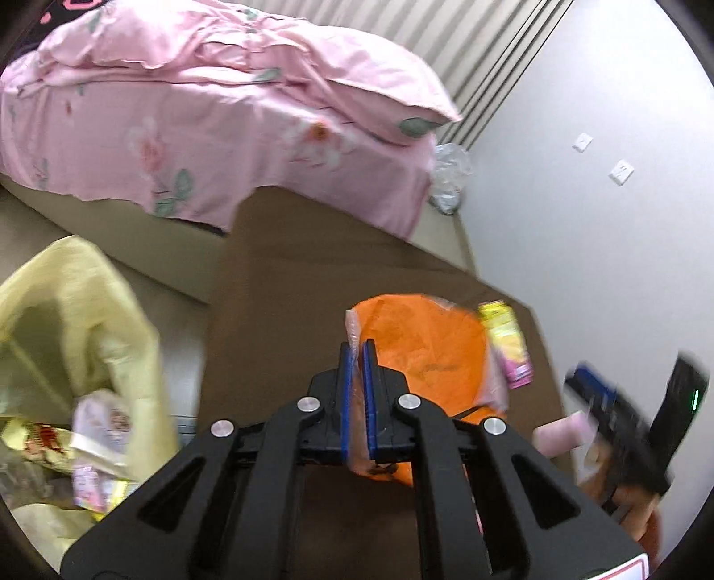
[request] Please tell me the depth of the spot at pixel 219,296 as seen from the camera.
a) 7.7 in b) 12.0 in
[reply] a
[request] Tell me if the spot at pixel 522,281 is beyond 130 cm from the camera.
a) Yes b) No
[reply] b
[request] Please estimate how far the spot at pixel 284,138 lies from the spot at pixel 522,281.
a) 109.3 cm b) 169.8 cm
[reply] a
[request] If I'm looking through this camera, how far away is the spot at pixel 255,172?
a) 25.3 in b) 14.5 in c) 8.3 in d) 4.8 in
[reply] b
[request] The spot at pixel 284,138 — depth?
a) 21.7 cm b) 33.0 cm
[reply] b
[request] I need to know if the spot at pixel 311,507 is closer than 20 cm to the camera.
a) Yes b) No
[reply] a
